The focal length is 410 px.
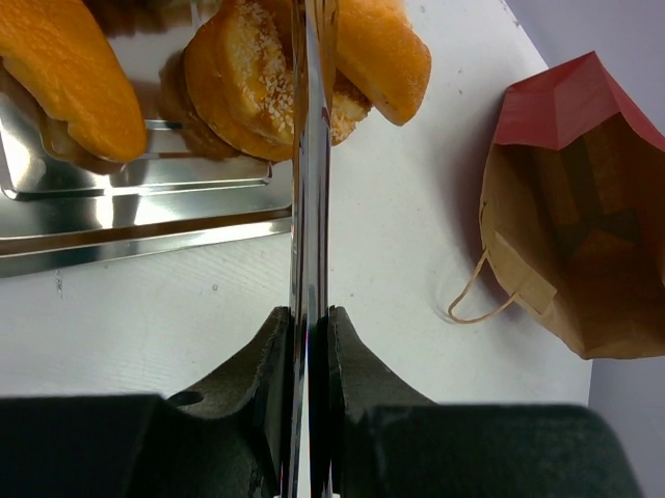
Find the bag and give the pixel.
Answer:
(582,208)

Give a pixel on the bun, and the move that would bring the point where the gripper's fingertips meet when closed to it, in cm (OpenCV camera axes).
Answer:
(245, 83), offset (-4.7, -12.3, 8.8)

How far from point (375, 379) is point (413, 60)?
0.19m

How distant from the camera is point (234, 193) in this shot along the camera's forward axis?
1.018ft

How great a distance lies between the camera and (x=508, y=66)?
59.0cm

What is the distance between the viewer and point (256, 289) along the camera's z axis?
0.32 metres

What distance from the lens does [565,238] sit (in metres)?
0.67

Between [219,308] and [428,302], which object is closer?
[219,308]

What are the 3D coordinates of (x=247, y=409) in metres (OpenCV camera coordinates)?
(-0.015, 0.026, 0.067)

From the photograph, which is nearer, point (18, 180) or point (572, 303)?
point (18, 180)

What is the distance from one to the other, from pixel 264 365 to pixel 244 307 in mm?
228

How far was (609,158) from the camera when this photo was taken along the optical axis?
1.931ft

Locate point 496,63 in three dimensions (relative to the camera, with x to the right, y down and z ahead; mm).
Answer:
(223, -268, 569)

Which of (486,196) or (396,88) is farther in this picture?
(486,196)

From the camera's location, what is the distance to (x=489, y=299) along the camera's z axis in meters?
0.53

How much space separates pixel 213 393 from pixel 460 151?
48.7 cm

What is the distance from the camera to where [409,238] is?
0.44 meters

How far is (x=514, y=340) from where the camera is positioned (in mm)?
569

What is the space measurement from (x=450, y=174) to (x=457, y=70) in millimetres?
139
